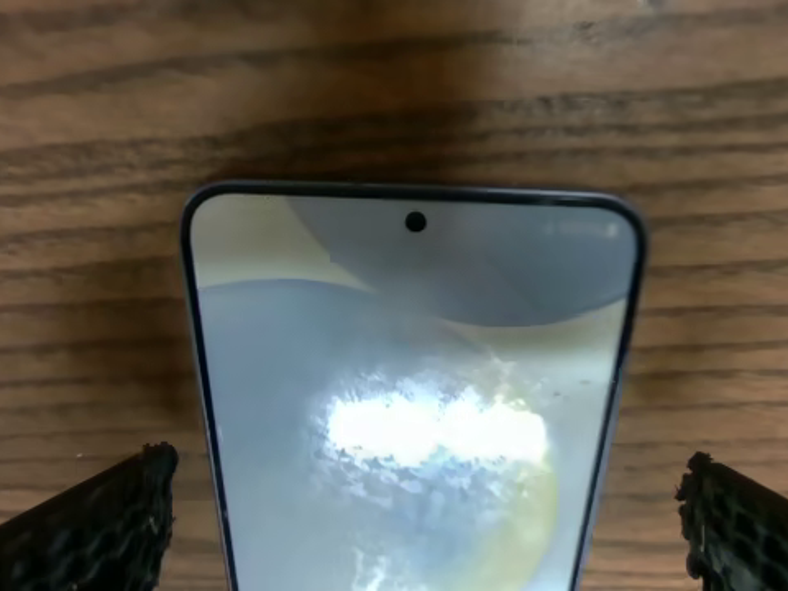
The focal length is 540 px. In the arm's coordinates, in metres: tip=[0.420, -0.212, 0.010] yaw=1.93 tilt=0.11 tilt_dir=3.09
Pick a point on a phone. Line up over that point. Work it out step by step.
Phone: at (409, 378)
Going straight down, the gripper lands at: (429, 457)
Gap right in the image ~ -0.003 m
Gap up in the image ~ 0.018 m
Image right, in the arm's axes = (cos(yaw), sin(yaw)) = (cos(1.93), sin(1.93)) = (-0.352, 0.936)
Image up, in the arm's axes = (-sin(yaw), cos(yaw)) = (-0.936, -0.352)
Move = gap right * image right + gap up * image up = -0.003 * (-0.352, 0.936) + 0.018 * (-0.936, -0.352) = (-0.016, -0.009) m
Goal = tip + move = (0.420, -0.212) + (-0.016, -0.009) = (0.404, -0.221) m
Distance to move = sqrt((-0.016)**2 + (-0.009)**2) = 0.018 m
Lined up already (within 0.02 m)? 0.018 < 0.02, so yes
